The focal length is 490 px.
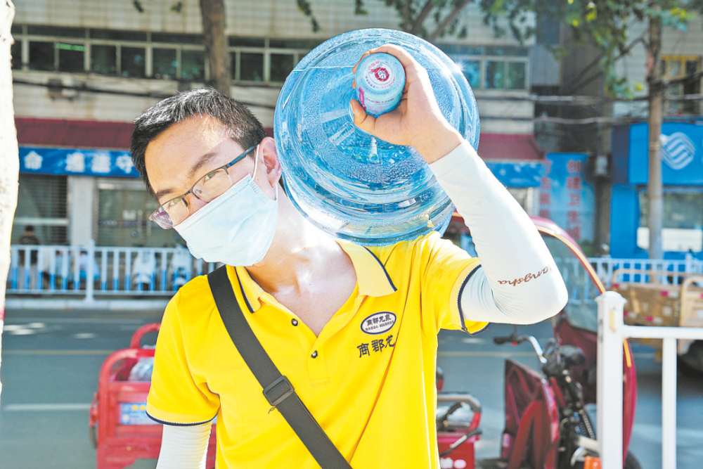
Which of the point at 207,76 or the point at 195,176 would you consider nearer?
the point at 195,176

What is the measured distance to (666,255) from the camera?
38.4ft

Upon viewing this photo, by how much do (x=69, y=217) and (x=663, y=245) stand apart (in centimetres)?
1380

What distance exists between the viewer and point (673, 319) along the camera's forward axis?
518 centimetres

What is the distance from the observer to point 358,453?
1072 millimetres

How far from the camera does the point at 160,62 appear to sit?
433 inches

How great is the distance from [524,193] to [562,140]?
14.1ft

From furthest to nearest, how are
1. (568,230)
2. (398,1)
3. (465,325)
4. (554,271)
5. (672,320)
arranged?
1. (568,230)
2. (398,1)
3. (672,320)
4. (465,325)
5. (554,271)

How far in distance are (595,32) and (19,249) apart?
33.3 ft

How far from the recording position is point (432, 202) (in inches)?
43.8

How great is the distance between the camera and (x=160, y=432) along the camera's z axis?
2.61 meters

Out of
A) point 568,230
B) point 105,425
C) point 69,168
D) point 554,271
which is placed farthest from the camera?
point 568,230

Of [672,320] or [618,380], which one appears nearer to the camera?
[618,380]

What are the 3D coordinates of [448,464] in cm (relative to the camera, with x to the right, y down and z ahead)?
(51, 119, 254)

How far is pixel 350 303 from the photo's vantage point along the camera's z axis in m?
1.16

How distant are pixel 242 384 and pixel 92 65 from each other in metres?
11.9

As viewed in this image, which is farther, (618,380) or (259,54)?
(259,54)

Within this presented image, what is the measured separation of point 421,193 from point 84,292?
949cm

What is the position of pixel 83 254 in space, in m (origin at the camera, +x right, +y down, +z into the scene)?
(-4.92, 0.36, 9.00)

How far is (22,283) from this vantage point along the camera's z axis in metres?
8.76

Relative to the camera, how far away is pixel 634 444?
3740mm

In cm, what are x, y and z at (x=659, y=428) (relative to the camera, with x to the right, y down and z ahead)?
(253, 160, 404)

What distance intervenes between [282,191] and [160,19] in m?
11.3
